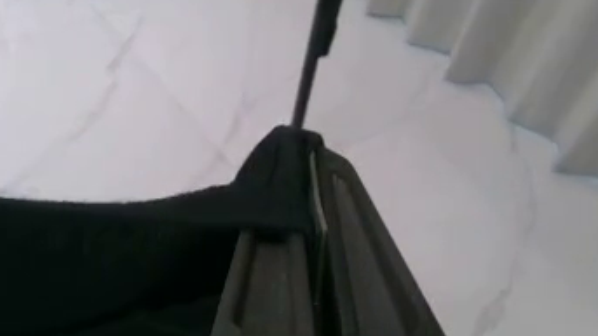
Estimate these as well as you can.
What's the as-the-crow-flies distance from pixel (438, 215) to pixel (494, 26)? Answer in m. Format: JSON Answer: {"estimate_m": 0.57}
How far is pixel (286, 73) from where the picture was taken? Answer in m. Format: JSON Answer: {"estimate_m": 1.62}
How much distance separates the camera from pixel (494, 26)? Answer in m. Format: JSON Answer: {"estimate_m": 1.59}
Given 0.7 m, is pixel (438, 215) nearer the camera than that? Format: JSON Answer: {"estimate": false}
